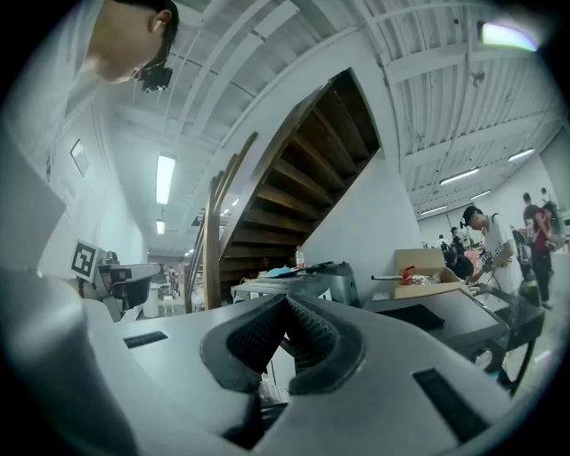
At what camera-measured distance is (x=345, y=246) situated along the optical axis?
69.03 inches

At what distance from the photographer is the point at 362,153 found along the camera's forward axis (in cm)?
147.5

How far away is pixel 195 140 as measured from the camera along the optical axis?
3.397 feet

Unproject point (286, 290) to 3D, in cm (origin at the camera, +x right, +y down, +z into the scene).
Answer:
(0.6, 35.6, 72.2)

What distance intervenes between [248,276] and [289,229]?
3.086 ft

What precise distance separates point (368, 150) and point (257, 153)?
1465mm

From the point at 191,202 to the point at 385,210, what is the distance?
10.633ft

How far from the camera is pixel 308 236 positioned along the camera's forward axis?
6.908 feet

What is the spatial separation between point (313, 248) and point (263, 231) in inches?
33.82

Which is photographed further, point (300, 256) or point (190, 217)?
point (190, 217)

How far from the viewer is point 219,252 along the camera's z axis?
145.1 centimetres

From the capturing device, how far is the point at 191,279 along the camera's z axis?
2.267m

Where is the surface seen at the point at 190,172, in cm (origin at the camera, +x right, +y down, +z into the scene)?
(-138.7, -80.9, 165.5)

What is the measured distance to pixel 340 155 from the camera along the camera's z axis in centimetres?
133.7

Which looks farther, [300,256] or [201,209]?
[201,209]

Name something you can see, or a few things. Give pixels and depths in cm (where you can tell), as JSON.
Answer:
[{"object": "wooden staircase", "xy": [294, 178], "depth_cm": 120.8}, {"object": "cardboard box", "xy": [426, 267]}]

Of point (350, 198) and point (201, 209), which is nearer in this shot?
point (350, 198)

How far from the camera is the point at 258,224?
1519mm
